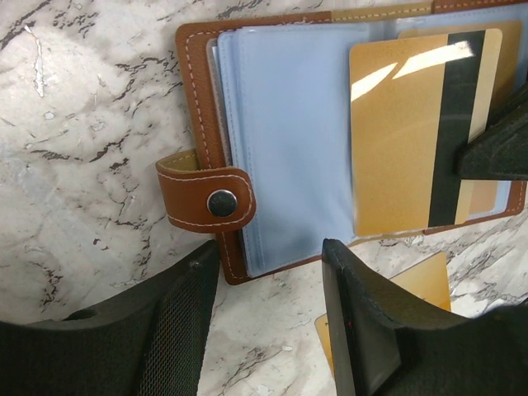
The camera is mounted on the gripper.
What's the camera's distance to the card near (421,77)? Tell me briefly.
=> The range from the camera to the card near (421,77) is 13.6 cm.
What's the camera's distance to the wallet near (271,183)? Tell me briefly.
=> The range from the camera to the wallet near (271,183) is 13.9 cm.
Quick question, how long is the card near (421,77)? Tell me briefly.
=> Physically, the card near (421,77) is about 8.2 cm in length.
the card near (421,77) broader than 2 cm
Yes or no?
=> Yes
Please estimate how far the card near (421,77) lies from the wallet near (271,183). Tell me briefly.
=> The straight-line distance between the card near (421,77) and the wallet near (271,183) is 7.1 cm.
